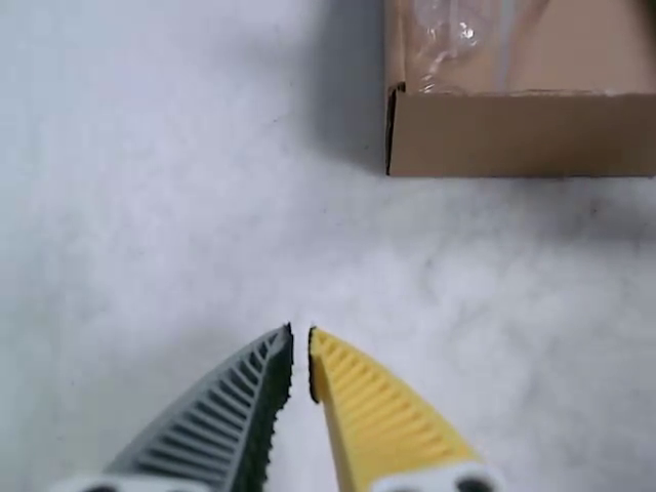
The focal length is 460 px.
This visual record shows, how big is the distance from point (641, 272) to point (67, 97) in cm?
24.8

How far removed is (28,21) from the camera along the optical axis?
237 mm

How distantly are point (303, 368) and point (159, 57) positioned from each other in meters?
0.159

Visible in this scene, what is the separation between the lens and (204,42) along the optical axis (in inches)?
8.59

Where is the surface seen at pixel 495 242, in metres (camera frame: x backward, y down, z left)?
(-0.169, -0.002, -0.060)

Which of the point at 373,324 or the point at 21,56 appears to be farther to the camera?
the point at 21,56

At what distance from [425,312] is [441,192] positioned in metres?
0.048

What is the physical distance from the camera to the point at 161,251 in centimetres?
18.2

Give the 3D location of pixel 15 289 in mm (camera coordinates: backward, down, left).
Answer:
(-182, 17, 123)

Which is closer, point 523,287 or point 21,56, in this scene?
point 523,287

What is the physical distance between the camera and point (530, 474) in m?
0.142

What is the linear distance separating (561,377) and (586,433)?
0.018 meters

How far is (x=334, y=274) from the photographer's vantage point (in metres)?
0.171

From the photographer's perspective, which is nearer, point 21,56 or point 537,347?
point 537,347

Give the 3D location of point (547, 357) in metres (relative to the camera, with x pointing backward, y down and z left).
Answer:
(-0.153, 0.036, -0.072)

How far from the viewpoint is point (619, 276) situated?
0.160 meters

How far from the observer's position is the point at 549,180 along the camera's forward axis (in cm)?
17.6

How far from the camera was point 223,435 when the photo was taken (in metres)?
0.089

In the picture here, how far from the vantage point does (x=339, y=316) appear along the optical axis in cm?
16.5

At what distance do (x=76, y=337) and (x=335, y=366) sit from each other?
0.114 metres

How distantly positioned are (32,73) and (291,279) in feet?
0.552
